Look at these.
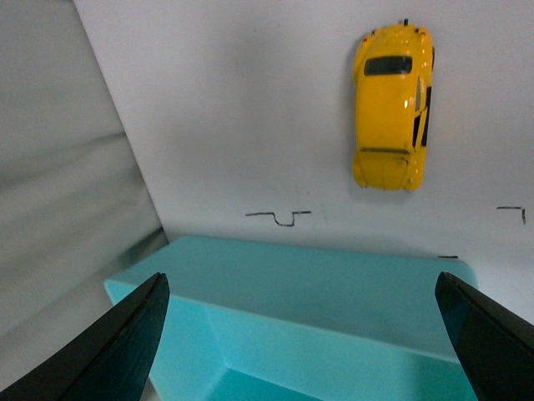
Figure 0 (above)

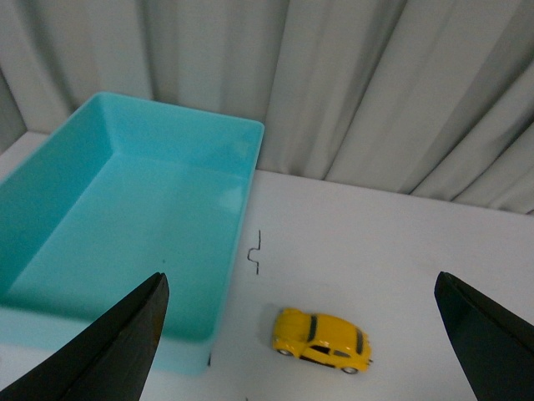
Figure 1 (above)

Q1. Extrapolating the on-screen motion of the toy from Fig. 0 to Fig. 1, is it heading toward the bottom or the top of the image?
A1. the bottom

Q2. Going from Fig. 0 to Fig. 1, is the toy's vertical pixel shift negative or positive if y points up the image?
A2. negative

